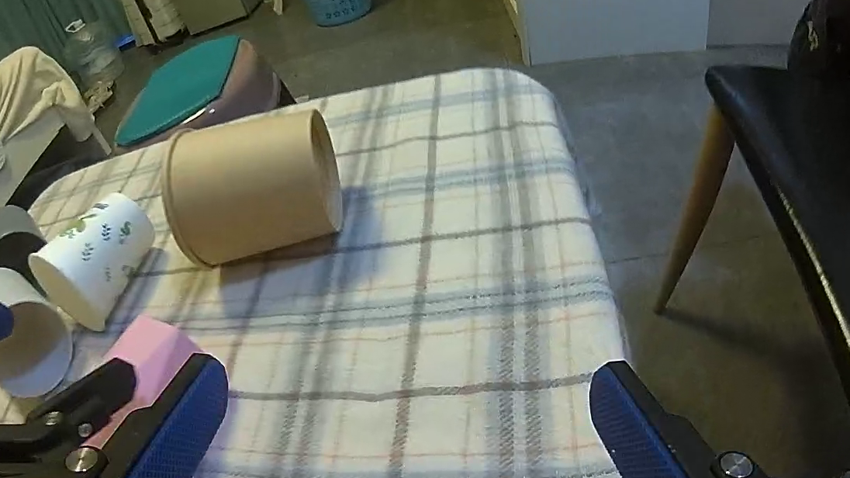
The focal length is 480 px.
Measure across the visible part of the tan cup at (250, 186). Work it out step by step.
Real size ≈ 7.5 cm
Opposite edges: (236, 121), (265, 251)
Size in pixels = √((265 − 236)² + (251 − 121)²) = 133 px
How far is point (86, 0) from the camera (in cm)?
257.5
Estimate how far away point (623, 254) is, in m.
0.841
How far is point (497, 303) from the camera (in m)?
0.226
